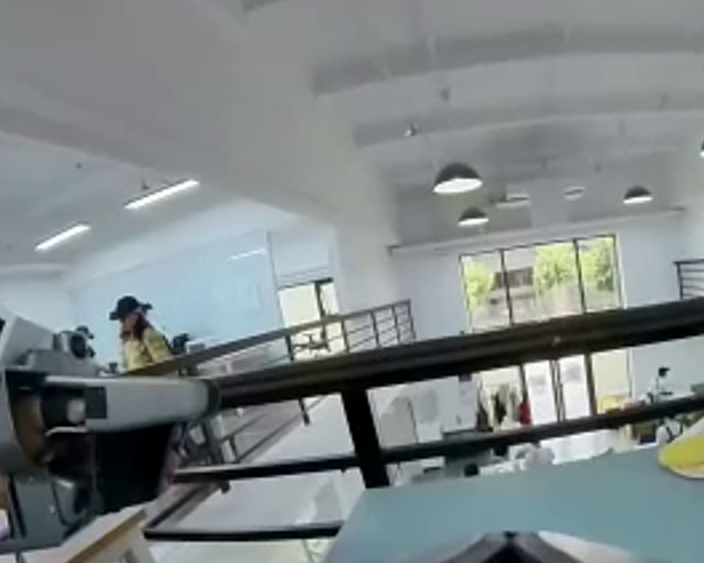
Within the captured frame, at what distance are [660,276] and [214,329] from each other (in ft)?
23.516

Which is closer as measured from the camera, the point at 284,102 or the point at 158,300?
the point at 284,102

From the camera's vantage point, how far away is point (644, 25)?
315.5 centimetres

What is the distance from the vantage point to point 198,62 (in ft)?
9.772

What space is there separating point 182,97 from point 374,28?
1.905 metres

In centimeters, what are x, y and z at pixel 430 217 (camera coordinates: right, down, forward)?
(126.1, -108.3, 673.2)

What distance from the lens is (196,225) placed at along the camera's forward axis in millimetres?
5996

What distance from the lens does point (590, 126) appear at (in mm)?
5189

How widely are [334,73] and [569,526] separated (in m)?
4.777

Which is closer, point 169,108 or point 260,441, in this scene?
point 169,108

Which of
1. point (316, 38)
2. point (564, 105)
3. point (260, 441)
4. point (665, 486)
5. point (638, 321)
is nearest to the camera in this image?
point (665, 486)

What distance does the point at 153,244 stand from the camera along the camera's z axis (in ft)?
20.553

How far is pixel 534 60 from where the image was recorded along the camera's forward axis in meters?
3.749

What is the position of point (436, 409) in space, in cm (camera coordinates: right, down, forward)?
(161.5, 263.3, 797.7)

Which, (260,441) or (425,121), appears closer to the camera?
(260,441)

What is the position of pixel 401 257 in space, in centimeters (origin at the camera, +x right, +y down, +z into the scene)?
(79.0, -40.0, 676.5)

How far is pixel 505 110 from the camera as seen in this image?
5.047 meters

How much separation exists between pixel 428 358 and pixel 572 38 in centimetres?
444.1

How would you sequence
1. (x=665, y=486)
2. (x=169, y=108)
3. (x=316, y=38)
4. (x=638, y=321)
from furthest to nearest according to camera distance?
(x=316, y=38) → (x=169, y=108) → (x=638, y=321) → (x=665, y=486)

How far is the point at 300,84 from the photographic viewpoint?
4.449 metres

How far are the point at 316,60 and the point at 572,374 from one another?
7.047m

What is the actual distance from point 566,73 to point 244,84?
138.14 inches

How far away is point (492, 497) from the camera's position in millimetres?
599
